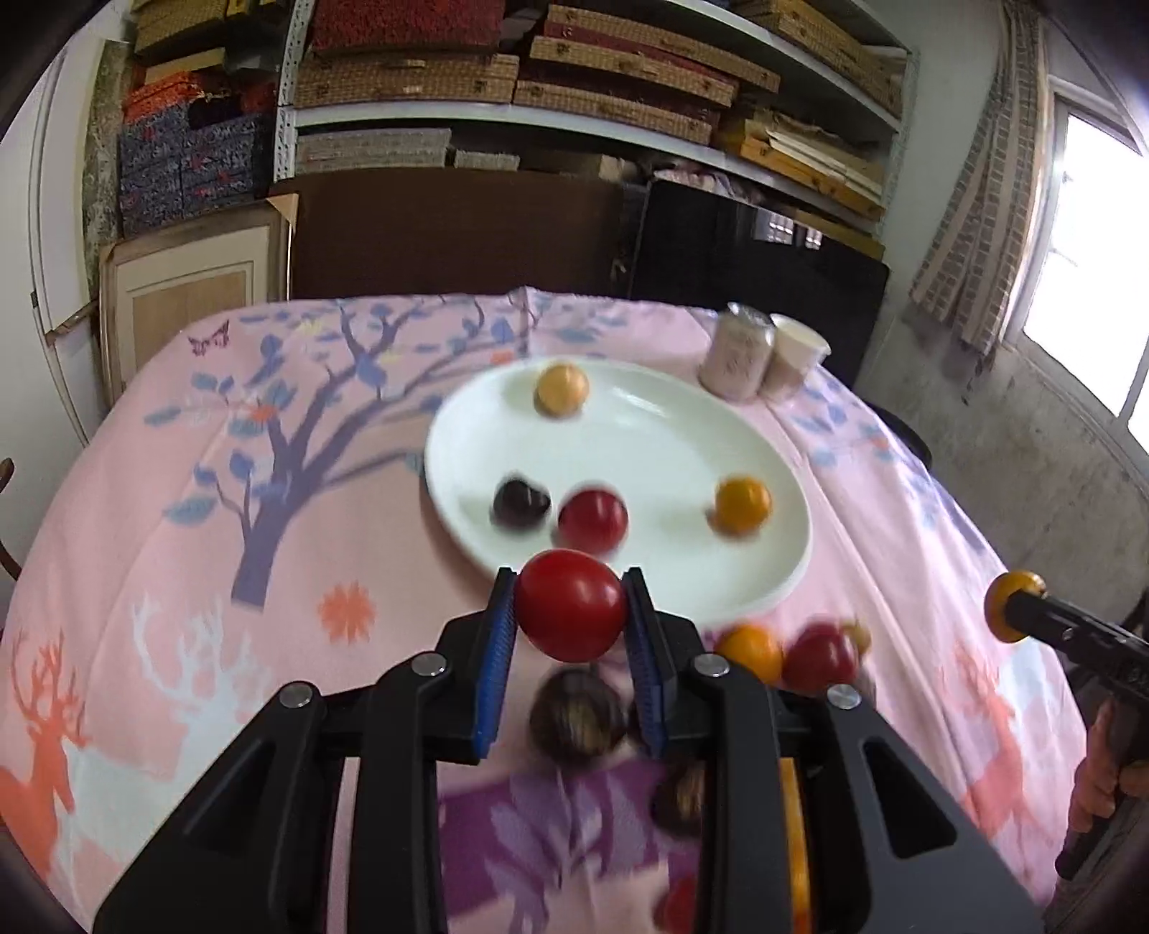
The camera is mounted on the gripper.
Measured point to point, the paper cup @ (799, 348) and the white plate @ (648, 436) are 21 cm apart.
Edge to edge, the red tomato @ (568, 598) spans 3 cm.
In camera coordinates, the paper cup has a depth of 41 cm.
